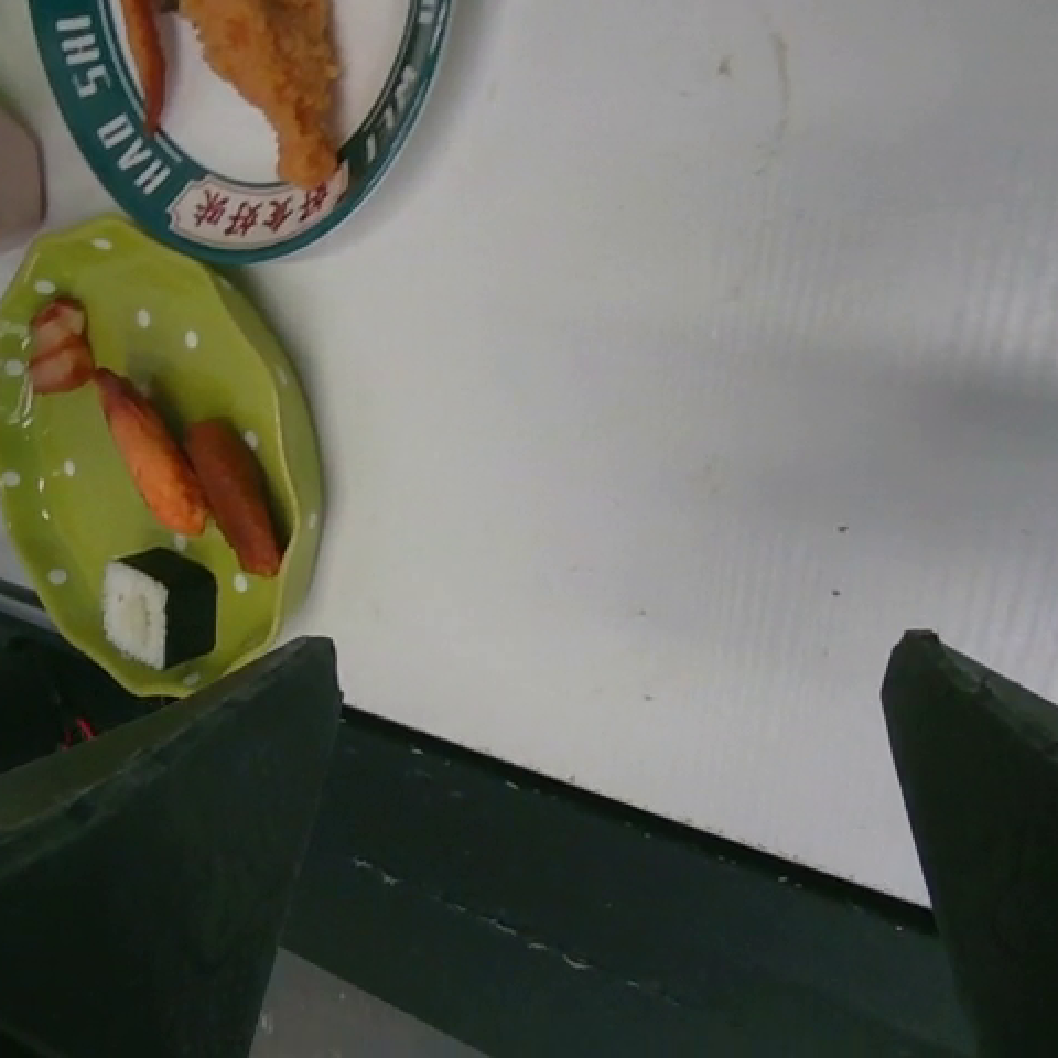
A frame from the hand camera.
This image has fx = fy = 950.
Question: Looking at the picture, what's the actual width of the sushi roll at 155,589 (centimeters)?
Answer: 4.7 cm

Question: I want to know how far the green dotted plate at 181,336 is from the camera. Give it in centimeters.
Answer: 37.4 cm

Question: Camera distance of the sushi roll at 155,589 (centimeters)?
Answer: 37.7 cm

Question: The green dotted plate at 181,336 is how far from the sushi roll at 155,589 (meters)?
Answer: 0.101 m

